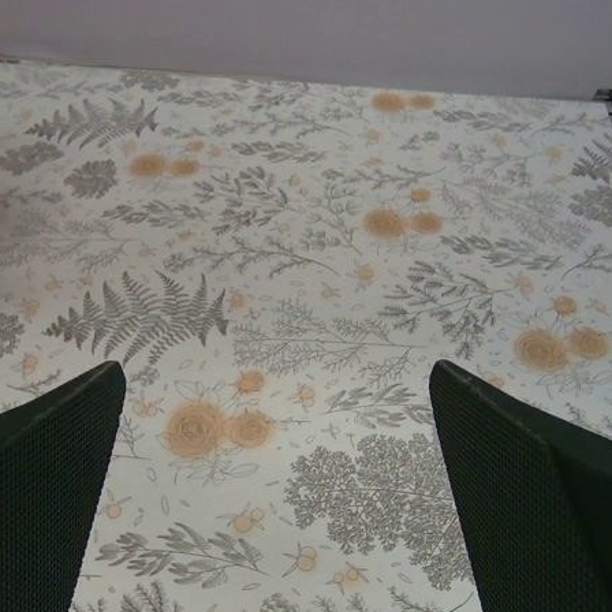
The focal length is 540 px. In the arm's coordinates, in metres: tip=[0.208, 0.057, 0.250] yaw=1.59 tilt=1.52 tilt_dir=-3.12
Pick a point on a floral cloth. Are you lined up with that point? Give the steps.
Floral cloth: at (277, 249)
Going straight down, the gripper lands at: (293, 563)
Offset right in the picture ≈ -0.011 m
Offset up in the picture ≈ 0.270 m
Picture right, in the arm's axes = (cos(yaw), sin(yaw)) = (cos(1.59), sin(1.59)) = (-0.019, 1.000)
Picture up, in the arm's axes = (-sin(yaw), cos(yaw)) = (-1.000, -0.019)
Move = offset right × picture right + offset up × picture up = -0.011 × (-0.019, 1.000) + 0.270 × (-1.000, -0.019) = (-0.270, -0.016) m
New position = tip + move = (0.208, 0.057) + (-0.270, -0.016) = (-0.062, 0.041) m
Length of the move = √((-0.270)² + (-0.016)²) = 0.270 m
Lined up (within 0.02 m)? 0.270 ≥ 0.02, so no
